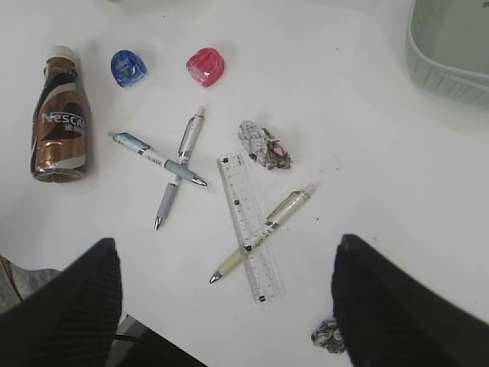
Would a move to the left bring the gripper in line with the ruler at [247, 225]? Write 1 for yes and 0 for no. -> 0
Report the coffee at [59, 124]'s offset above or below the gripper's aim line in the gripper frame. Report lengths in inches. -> Down 3.0 inches.
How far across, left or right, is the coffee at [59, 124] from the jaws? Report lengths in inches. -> Left 7.1 inches.
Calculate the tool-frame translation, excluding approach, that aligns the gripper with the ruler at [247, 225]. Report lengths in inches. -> Right 1.1 inches / down 6.5 inches.
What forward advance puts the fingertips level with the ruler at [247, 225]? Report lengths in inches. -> 10.3 inches.
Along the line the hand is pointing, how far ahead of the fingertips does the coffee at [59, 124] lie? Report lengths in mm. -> 343 millimeters.
